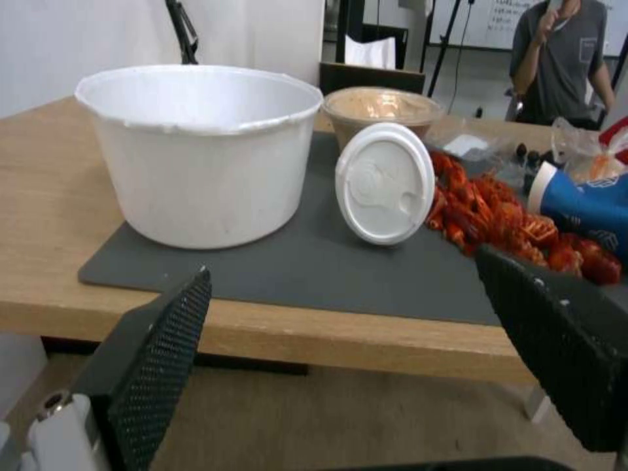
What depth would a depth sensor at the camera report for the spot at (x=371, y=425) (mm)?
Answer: approximately 1060 millimeters
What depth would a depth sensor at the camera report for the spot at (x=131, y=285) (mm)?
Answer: approximately 253 millimeters
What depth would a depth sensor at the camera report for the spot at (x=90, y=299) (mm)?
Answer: approximately 244 millimeters
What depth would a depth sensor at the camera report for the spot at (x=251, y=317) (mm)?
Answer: approximately 243 millimeters
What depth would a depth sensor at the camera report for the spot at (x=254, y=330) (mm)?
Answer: approximately 237 millimeters
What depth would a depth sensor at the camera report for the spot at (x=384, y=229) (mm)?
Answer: approximately 303 millimeters
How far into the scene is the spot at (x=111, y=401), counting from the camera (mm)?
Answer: approximately 66 millimeters
